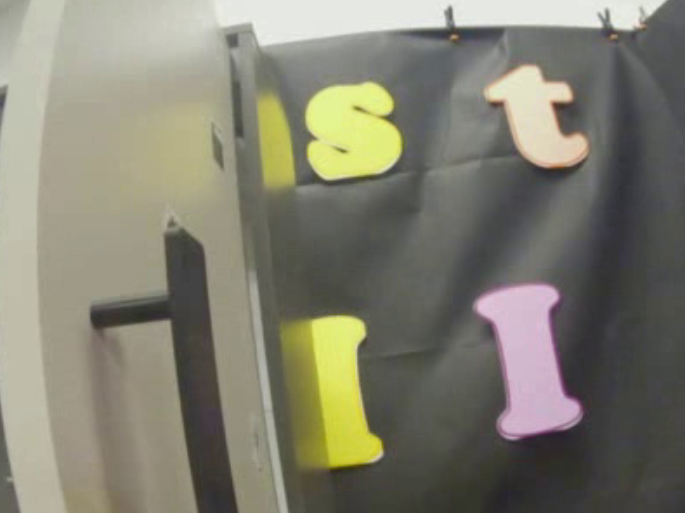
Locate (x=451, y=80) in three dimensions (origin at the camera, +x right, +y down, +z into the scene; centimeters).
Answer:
(21.4, -40.8, 105.8)

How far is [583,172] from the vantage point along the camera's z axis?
3.105 ft

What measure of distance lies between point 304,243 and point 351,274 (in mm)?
103

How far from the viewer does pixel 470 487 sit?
2.668 ft

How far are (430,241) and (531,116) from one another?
351 millimetres

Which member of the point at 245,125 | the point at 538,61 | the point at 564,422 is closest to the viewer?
the point at 245,125

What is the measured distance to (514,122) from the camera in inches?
39.36

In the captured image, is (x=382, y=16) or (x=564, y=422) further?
(x=382, y=16)

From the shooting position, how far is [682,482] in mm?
747

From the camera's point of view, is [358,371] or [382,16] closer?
[358,371]

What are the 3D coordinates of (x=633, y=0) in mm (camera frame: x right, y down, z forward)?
(700, -759, 1111)

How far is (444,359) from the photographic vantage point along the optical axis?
0.885m

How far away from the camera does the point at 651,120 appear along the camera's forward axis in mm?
941

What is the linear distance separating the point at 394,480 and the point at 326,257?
44.3 cm

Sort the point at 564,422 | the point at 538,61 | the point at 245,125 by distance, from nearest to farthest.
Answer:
the point at 245,125
the point at 564,422
the point at 538,61

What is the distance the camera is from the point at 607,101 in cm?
97.5

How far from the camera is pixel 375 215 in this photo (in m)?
0.978

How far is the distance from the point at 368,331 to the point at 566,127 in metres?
0.578

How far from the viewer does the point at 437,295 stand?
0.922m

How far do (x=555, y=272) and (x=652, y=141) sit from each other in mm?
371

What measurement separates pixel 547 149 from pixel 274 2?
2.741ft

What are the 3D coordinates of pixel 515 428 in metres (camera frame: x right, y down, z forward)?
(0.281, 0.306, 0.823)

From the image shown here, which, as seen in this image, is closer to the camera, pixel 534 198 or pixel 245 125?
pixel 245 125
